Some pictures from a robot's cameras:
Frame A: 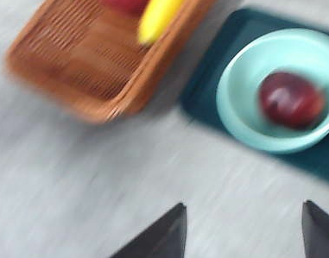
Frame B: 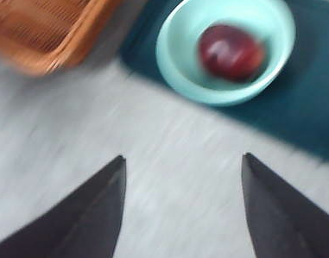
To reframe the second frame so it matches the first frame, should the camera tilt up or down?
up
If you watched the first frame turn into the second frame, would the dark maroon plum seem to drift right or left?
left
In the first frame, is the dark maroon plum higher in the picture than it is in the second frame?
no
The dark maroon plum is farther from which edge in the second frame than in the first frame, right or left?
right
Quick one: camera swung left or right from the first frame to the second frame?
right
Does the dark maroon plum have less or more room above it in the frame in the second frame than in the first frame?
less
